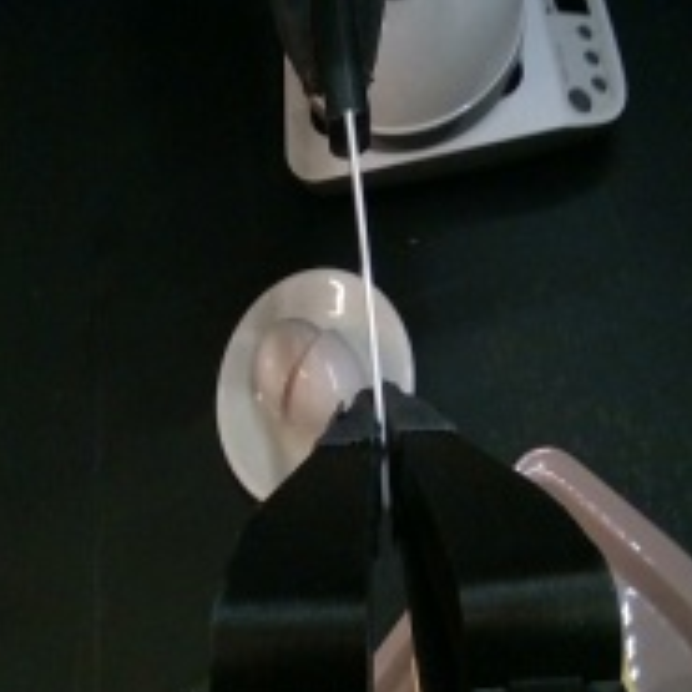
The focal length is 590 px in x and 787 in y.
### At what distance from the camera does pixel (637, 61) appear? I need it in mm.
I'd estimate 364mm.

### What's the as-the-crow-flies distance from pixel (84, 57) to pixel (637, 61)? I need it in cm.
They're about 40.2cm apart.

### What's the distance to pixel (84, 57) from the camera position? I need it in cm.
Somewhere near 46.2cm.

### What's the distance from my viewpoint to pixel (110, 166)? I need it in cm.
Pixel (110, 166) sits about 40.8cm away.

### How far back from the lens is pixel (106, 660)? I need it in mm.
Pixel (106, 660) sits about 281mm away.

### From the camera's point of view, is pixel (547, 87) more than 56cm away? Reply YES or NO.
NO

